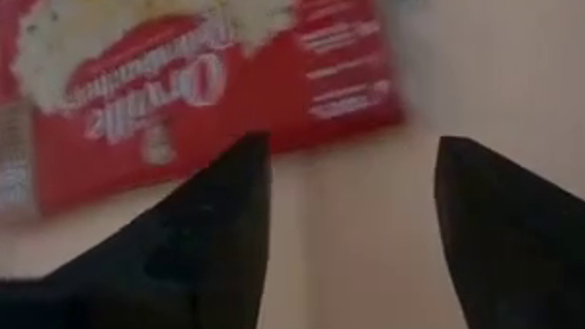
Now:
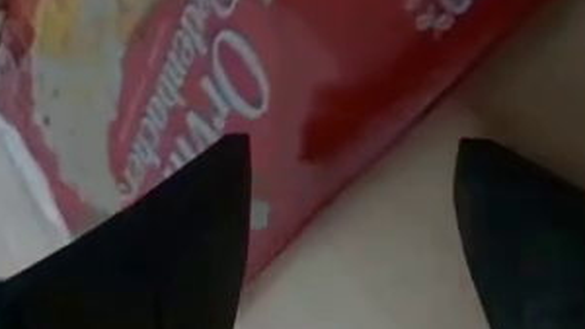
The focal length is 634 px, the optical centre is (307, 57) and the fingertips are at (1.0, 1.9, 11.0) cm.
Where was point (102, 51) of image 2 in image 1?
[114, 17]
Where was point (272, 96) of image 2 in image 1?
[217, 102]
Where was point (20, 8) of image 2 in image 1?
out of view
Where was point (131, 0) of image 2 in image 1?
[157, 4]
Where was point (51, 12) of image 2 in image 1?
out of view
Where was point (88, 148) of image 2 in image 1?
[57, 63]
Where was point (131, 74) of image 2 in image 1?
[128, 41]
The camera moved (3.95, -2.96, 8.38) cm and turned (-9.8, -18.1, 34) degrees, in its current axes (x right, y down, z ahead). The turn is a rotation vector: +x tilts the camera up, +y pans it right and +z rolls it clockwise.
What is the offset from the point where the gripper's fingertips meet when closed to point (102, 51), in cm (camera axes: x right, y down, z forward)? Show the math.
Match in image 1: (114, 17)
Lens distortion: small
With the camera's turn undone = (114, 17) rotated by (9.8, 18.1, -34) degrees = (287, -29)
Parallax in x = 287 − 102 = 185 px
Pixels from centre = 287 − 307 = -20 px
Depth = (focal length × move right − pixels from centre × move ahead) ÷ parallax = (634 × 3.95 − (-20) × 8.38) ÷ 185 = (2504.3 − (-167.6)) ÷ 185 = 2671.9 ÷ 185 = 14.4 cm
Right of the camera = (x − centre x) × depth ÷ focal length = (102 − 307) × 14.4 ÷ 634 = -4.7 cm
Down from the camera = (y − centre y) × depth ÷ focal length = (51 − 57) × 14.4 ÷ 634 = -0.1 cm
Offset = (right, down, depth) − fingertips = (-4.7, -0.1, 14.4) − (1.0, 1.9, 11.0) = (-5.7, -2.0, 3.4) cm
Between the fingers? no
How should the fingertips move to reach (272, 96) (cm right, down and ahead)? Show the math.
Match in image 1: (217, 102)
Lens distortion: small
With the camera's turn undone = (217, 102) rotated by (9.8, 18.1, -34) degrees = (417, -17)
Parallax in x = 417 − 272 = 145 px
Pixels from centre = 417 − 307 = 110 px
Depth = (focal length × move right − pixels from centre × move ahead) ÷ parallax = (634 × 3.95 − 110 × 8.38) ÷ 145 = (2504.3 − 921.8) ÷ 145 = 1582.5 ÷ 145 = 10.9 cm
Right of the camera = (x − centre x) × depth ÷ focal length = (272 − 307) × 10.9 ÷ 634 = -0.6 cm
Down from the camera = (y − centre y) × depth ÷ focal length = (96 − 57) × 10.9 ÷ 634 = 0.7 cm
Offset = (right, down, depth) − fingertips = (-0.6, 0.7, 10.9) − (1.0, 1.9, 11.0) = (-1.6, -1.2, -0.1) cm
Between the fingers? maybe
